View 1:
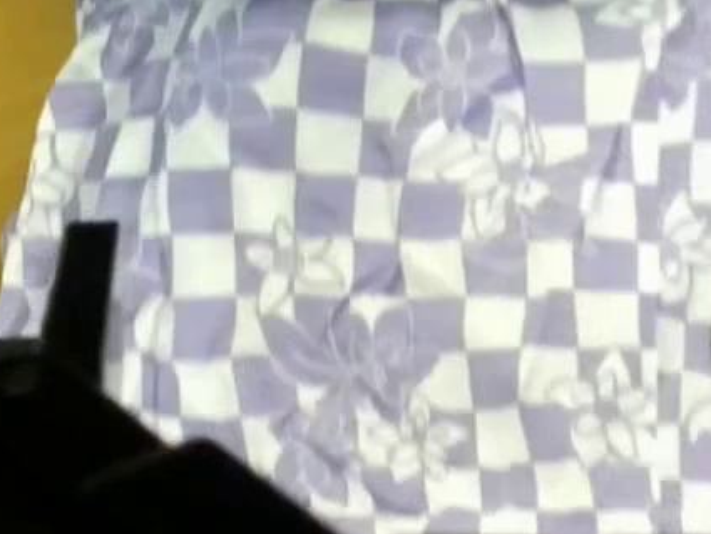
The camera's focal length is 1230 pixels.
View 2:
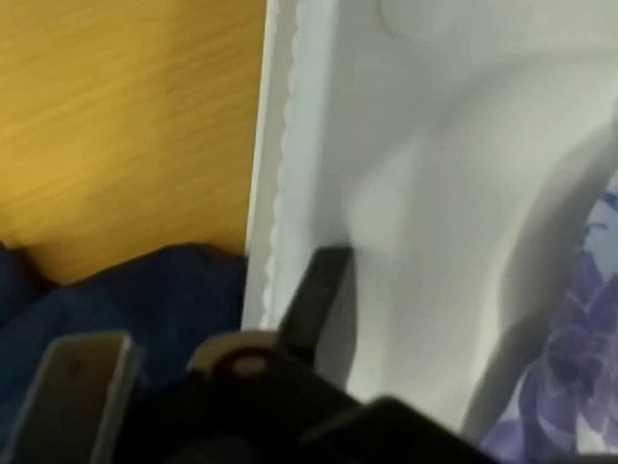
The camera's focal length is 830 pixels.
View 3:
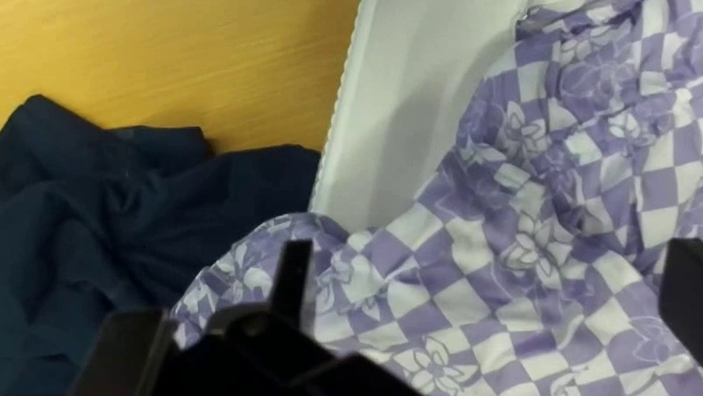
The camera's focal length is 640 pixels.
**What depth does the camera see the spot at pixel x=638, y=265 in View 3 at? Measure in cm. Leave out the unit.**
23.5

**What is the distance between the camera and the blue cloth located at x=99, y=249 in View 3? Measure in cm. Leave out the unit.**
38.6

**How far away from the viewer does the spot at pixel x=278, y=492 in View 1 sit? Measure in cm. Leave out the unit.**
9.7

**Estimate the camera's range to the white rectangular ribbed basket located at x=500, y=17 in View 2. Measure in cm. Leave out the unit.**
14.0

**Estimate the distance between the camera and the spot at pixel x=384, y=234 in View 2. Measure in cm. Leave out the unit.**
15.3

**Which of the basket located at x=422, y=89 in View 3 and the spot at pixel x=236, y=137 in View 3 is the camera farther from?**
spot at pixel x=236, y=137 in View 3

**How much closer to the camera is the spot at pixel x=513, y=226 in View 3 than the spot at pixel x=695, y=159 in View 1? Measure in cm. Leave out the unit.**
7.1

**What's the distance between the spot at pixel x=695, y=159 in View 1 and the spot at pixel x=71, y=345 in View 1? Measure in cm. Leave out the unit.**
20.9

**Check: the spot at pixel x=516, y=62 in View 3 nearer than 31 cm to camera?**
Yes

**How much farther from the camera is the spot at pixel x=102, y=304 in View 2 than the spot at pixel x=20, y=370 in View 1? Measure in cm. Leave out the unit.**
17.9

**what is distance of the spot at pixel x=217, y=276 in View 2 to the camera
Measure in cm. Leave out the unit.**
30.3

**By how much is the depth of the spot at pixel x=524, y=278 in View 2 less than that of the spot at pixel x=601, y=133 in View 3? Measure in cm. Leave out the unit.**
7.8

